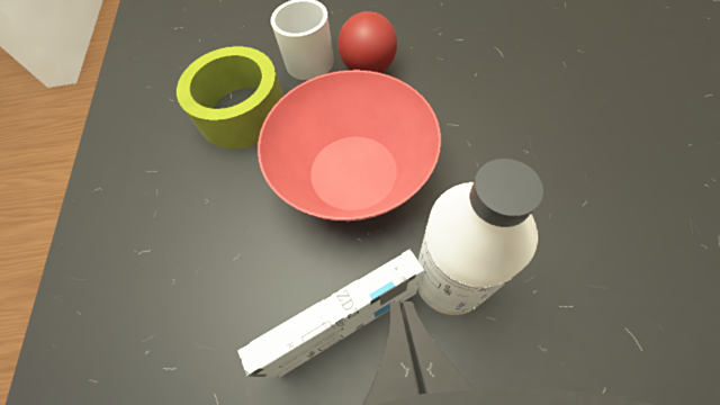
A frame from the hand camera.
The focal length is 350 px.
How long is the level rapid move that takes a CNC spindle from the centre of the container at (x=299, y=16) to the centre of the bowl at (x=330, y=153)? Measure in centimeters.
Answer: 17.3 centimeters
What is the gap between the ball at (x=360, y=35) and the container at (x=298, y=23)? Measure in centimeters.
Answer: 1.1 centimeters
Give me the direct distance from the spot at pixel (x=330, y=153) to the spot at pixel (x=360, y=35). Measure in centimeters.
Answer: 12.6 centimeters
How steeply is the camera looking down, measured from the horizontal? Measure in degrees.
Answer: 63 deg
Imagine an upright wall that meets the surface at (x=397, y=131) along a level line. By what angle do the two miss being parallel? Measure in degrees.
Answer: 35 deg
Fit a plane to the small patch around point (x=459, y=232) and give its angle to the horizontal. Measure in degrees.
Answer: 61 deg
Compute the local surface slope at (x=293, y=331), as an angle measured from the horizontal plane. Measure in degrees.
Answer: 0 deg
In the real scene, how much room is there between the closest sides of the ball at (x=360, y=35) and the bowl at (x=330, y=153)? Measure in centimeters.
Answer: 4.1 centimeters
